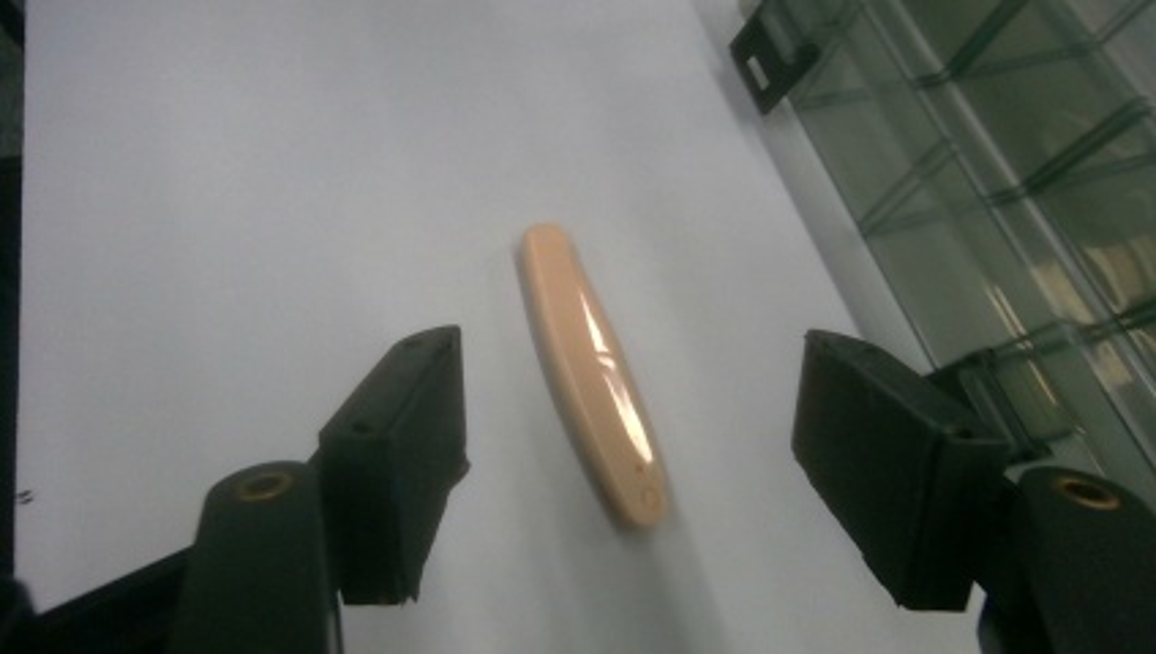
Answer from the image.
The stick at pixel (592, 369) is approximately 0.020 m in width.
The maximum extent of the stick at pixel (592, 369) is roughly 0.081 m.
The depth of the stick at pixel (592, 369) is 0.144 m.
